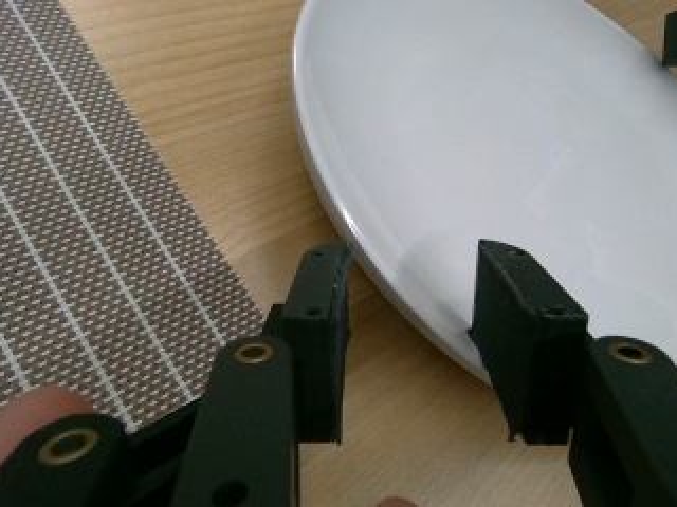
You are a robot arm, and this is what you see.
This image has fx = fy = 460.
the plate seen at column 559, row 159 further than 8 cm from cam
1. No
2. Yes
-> 2. Yes
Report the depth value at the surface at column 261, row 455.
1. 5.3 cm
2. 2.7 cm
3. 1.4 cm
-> 1. 5.3 cm
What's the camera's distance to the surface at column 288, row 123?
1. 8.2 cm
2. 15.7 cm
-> 2. 15.7 cm
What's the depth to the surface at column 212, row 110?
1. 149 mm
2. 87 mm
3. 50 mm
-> 1. 149 mm
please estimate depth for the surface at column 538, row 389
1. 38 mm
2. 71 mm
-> 2. 71 mm
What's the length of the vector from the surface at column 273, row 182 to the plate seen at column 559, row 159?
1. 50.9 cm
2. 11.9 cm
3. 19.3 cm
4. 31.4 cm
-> 2. 11.9 cm
